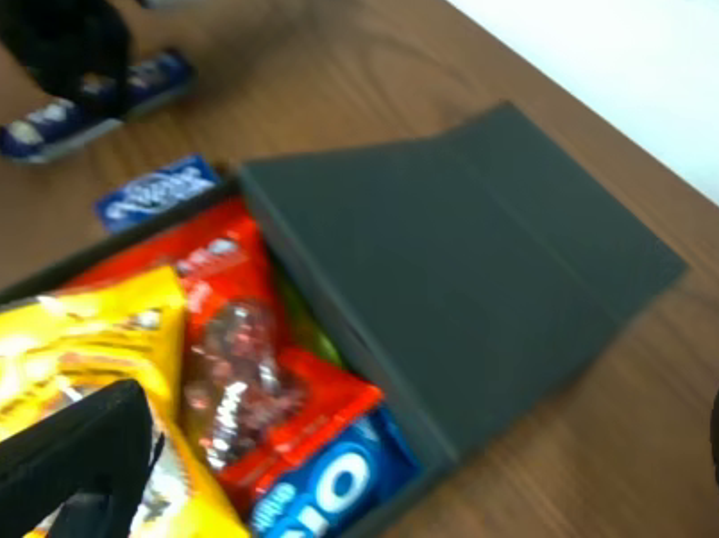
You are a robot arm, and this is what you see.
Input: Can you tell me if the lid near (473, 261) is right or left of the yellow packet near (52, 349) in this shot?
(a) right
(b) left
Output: a
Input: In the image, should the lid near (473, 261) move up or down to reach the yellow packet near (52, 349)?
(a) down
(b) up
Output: a
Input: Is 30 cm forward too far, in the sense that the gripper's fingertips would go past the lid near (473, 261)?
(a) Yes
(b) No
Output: a
